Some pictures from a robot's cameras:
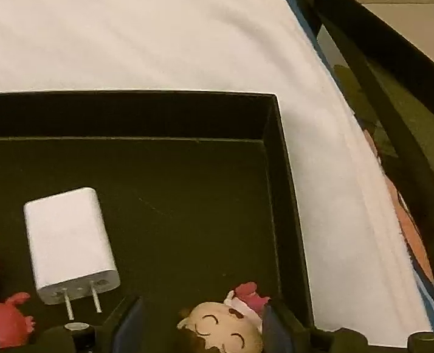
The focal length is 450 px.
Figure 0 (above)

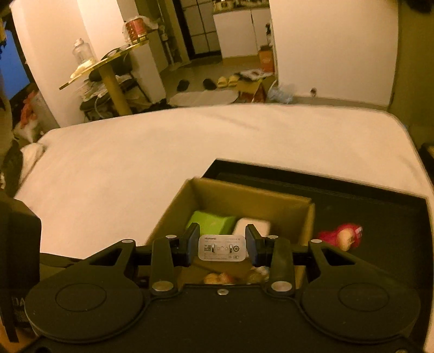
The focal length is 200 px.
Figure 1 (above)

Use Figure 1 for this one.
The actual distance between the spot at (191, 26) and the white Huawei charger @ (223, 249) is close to 343.0 cm.
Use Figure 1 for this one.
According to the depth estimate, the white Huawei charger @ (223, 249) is 12.0 cm from the camera.
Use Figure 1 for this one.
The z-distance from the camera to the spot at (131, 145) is 56.1 cm.
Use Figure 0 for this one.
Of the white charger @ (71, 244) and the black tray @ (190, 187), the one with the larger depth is the black tray.
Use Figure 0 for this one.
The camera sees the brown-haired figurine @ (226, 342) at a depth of 16.1 cm.
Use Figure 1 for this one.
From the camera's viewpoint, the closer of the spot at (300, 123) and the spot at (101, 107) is the spot at (300, 123).
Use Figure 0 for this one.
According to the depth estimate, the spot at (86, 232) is 19.8 cm from the camera.
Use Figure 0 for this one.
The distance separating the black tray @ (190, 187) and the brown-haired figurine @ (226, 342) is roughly 10.0 cm.
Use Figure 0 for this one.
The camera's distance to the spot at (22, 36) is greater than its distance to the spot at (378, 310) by 13.4 cm.
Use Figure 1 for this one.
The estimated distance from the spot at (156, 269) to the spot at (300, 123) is 48.9 cm.
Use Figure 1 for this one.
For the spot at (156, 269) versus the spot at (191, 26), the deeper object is the spot at (191, 26).
